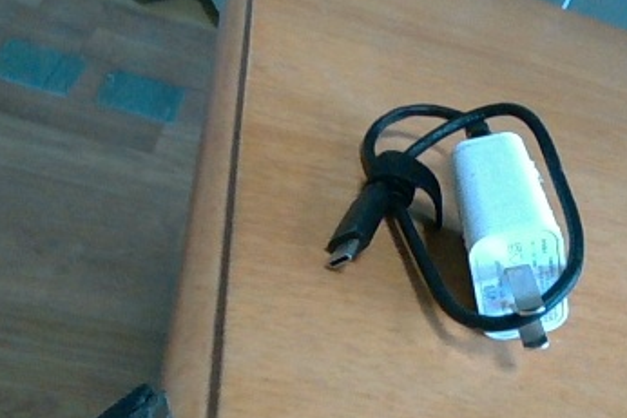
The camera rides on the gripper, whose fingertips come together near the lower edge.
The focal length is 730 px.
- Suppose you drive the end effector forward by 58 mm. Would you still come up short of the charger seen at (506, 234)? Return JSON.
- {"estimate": true}
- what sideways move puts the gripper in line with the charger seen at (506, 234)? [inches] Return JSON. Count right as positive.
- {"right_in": 0.8}
